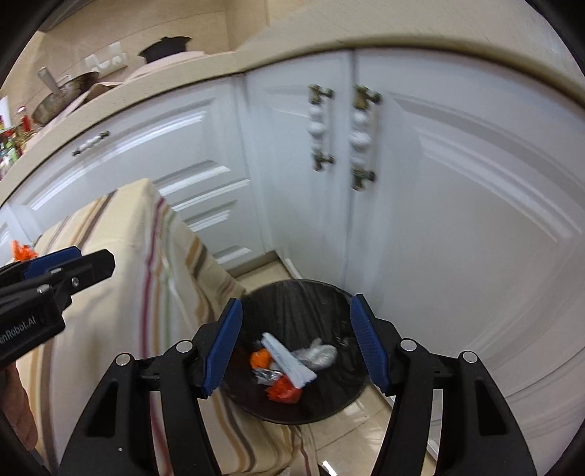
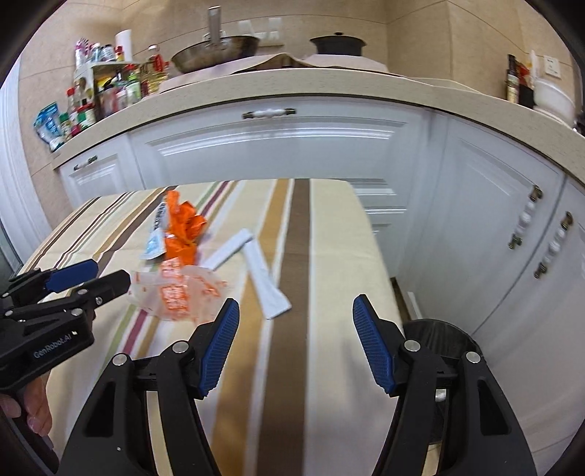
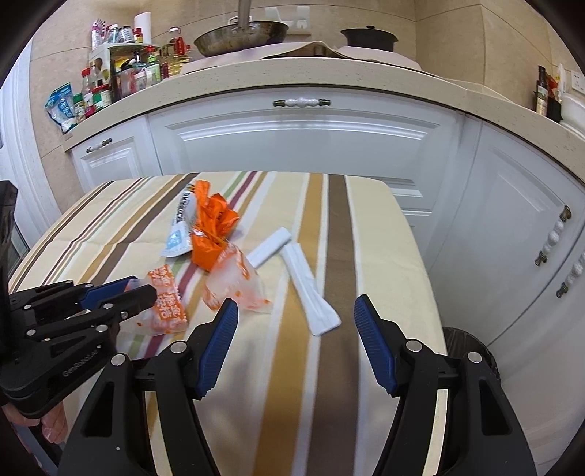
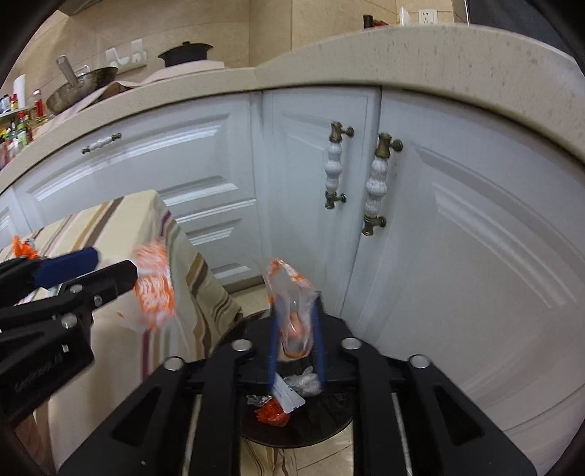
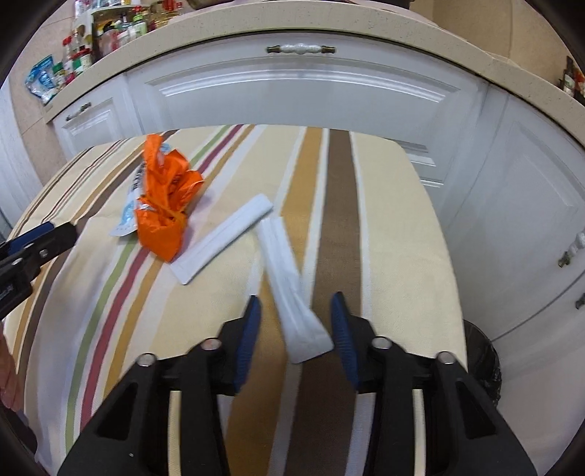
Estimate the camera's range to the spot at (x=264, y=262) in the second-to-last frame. about 80.2 centimetres
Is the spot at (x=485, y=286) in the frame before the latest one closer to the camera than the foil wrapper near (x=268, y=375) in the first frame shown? yes
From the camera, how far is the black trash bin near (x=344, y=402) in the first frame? about 26.2 centimetres
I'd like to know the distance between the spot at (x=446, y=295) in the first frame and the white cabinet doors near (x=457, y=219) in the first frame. about 8.8 centimetres
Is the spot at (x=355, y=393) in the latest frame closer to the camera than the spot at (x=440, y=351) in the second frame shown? yes
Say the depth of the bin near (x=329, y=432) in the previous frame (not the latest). about 24.7 centimetres
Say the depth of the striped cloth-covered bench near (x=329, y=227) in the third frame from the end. about 25.9 centimetres
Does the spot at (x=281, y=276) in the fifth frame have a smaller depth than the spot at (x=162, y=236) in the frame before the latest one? yes
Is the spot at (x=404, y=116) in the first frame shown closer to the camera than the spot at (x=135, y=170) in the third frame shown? yes
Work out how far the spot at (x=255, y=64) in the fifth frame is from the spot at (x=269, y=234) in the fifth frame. about 36.6 centimetres
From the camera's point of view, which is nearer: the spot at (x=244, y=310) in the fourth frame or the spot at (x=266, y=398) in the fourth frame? the spot at (x=266, y=398) in the fourth frame
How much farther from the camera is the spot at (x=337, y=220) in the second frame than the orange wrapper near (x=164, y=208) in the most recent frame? 15.6 centimetres
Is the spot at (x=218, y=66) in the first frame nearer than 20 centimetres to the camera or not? no
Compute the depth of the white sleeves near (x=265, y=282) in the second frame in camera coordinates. about 20.1 centimetres
